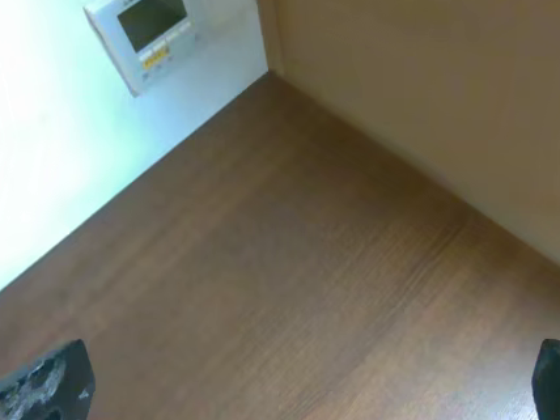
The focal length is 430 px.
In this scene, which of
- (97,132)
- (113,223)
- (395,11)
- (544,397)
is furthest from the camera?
(113,223)

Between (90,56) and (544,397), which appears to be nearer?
(544,397)

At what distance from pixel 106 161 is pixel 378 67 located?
0.39 m

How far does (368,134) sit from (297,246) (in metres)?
0.22

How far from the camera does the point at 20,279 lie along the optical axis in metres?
0.61

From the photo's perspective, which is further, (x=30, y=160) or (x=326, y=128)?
(x=326, y=128)

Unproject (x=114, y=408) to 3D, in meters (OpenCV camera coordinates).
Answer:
(-0.193, 0.234, 0.517)

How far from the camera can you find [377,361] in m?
0.51

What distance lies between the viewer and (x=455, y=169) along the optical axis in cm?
56.5

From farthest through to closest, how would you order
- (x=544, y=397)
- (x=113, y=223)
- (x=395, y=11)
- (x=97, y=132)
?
1. (x=113, y=223)
2. (x=97, y=132)
3. (x=395, y=11)
4. (x=544, y=397)

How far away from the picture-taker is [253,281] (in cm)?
57.4

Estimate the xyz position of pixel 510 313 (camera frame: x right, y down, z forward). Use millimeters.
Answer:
(295, 132, 517)

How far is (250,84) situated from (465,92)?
0.39 meters

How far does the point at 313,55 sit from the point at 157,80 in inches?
8.92

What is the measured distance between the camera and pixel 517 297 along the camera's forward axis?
20.67 inches

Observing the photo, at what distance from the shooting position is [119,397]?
522 mm

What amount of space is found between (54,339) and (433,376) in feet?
1.56

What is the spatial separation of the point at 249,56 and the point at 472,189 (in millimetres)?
403

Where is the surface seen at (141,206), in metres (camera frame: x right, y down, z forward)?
(-0.201, -0.006, 0.645)

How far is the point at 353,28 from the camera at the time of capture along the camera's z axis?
52.8 cm

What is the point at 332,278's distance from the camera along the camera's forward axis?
565 millimetres

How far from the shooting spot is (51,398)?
0.266ft

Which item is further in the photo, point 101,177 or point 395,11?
point 101,177
